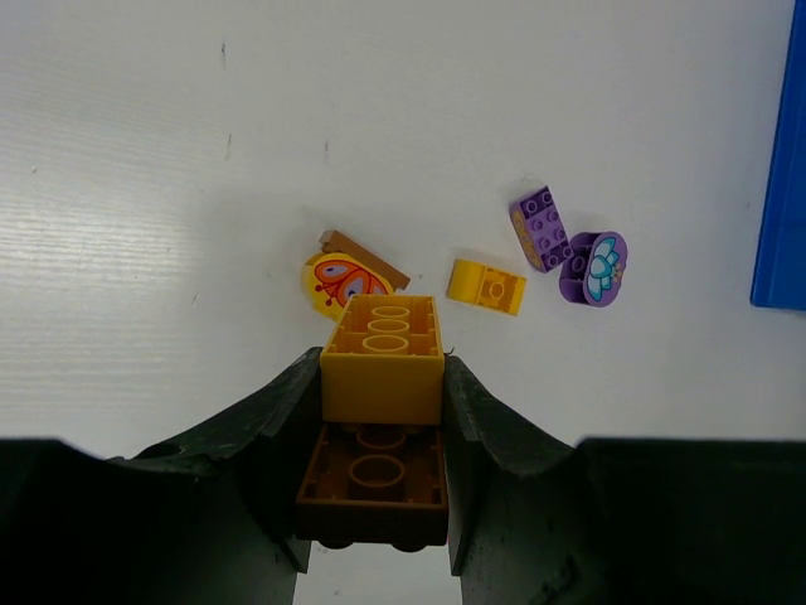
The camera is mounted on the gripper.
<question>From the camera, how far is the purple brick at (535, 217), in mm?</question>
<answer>About 389mm</answer>
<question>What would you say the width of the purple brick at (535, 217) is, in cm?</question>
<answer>About 3.5cm</answer>
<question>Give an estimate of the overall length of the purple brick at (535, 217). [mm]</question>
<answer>About 62mm</answer>
